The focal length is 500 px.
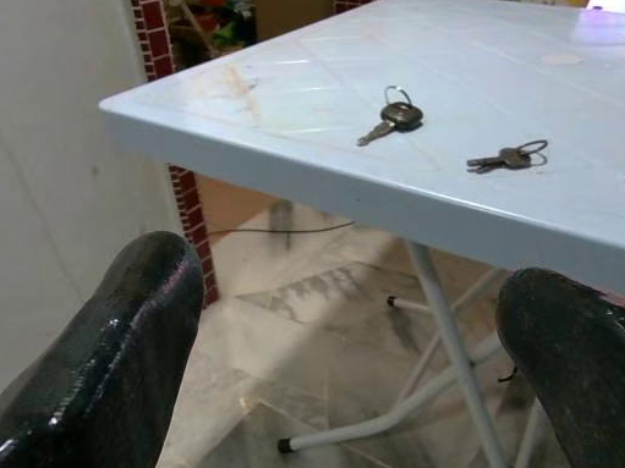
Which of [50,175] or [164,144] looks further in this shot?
[50,175]

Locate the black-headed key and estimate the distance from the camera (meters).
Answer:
(393, 117), 0.444 meters

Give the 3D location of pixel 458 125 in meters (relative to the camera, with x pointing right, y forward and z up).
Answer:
(0.130, 0.444, 0.097)

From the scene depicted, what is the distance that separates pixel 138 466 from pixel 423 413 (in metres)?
1.047

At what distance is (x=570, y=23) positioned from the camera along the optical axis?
836 millimetres

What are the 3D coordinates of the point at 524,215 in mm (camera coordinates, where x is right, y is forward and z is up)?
(137, 318, 12)

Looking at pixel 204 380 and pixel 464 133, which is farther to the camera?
pixel 204 380

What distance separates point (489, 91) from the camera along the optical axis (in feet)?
1.703

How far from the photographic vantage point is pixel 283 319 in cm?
127.1

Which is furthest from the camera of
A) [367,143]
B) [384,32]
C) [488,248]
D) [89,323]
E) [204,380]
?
[204,380]

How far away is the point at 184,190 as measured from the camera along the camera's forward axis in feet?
3.715

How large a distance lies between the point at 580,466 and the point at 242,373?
3.649ft

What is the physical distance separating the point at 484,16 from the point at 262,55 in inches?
17.43

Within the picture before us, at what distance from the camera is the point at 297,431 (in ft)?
3.292

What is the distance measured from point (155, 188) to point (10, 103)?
1.055ft

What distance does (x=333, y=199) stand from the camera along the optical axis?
0.402 m

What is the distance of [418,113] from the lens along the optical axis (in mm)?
447

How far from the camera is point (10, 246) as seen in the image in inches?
35.20
